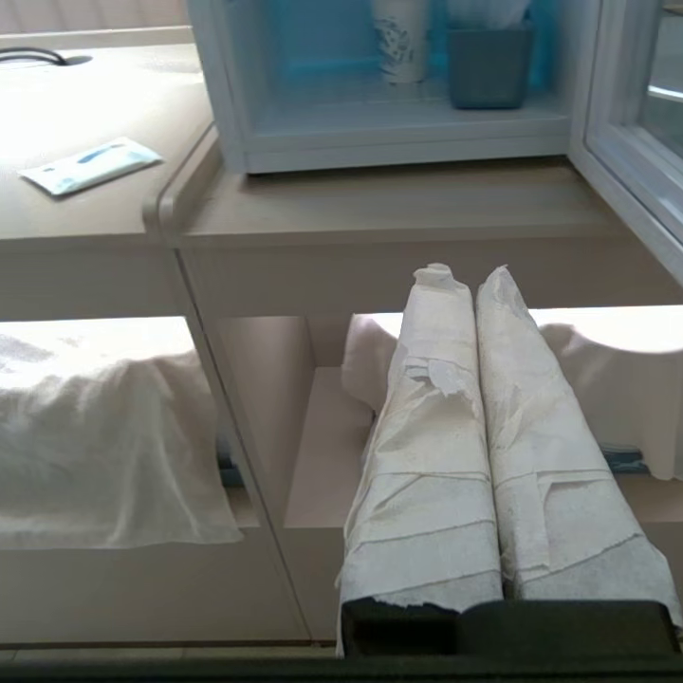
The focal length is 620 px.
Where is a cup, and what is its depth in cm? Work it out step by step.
Location: (400, 39)
Edge pixels: (378, 41), (428, 41)
Size in pixels = 428 - 378 = 50 px
Actual size ~ 5.4 cm
Depth = focal length * actual size / size in pixels = 620 * 5.4 / 50 = 67.0 cm
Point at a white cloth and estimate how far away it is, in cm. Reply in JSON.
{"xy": [12, 434], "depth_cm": 89.6}
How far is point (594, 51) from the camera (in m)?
0.52
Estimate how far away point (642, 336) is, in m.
0.81
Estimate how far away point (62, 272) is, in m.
0.60
